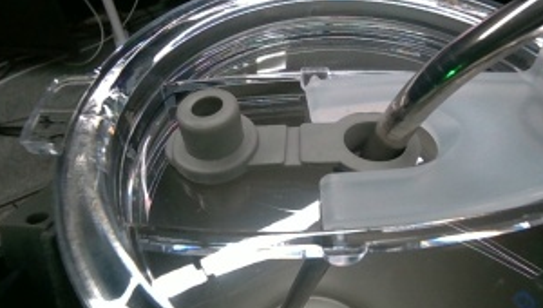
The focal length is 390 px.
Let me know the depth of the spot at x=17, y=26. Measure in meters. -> 1.592 meters
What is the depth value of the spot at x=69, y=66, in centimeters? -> 175.4 centimeters
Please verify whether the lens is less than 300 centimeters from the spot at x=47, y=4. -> Yes
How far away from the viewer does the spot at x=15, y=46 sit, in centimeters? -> 167.6 centimeters
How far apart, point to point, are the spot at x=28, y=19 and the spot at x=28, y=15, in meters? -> 0.019 meters
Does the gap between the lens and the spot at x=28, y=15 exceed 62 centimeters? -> Yes
